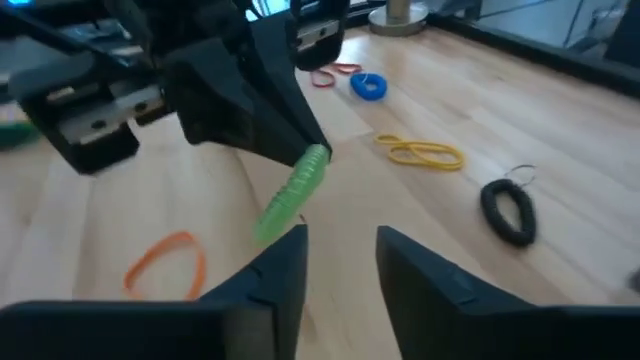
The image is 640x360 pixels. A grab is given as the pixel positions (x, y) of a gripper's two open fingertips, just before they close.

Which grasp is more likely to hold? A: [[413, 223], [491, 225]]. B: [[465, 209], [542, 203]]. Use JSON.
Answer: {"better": "B", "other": "finger_hits_object"}

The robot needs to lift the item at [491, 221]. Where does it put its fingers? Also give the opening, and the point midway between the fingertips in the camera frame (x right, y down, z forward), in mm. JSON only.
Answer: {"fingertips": [[468, 211], [545, 211]], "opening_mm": 53, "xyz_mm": [136, 21, 231]}

